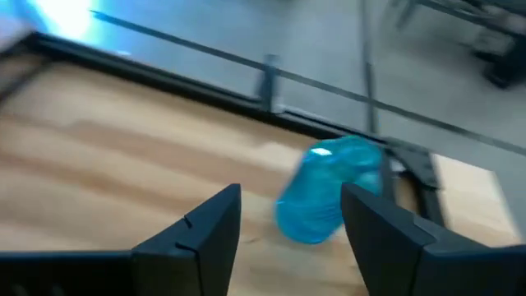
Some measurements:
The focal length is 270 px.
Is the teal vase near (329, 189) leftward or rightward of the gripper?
right
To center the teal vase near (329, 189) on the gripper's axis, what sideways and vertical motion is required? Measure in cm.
4 cm to the right, 4 cm down
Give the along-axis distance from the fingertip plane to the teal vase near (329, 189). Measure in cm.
8 cm
